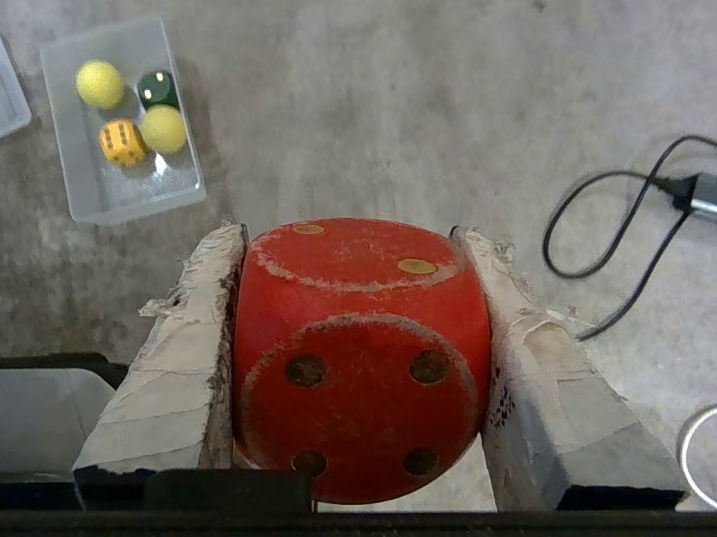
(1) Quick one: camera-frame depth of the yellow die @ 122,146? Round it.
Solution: 67 centimeters
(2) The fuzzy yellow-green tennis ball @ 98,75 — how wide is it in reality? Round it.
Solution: 7 centimeters
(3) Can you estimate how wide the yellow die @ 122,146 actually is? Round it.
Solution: 6 centimeters
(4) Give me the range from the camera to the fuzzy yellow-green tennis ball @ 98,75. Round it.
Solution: 68 centimeters
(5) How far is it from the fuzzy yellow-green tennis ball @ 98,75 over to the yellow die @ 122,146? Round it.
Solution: 11 centimeters
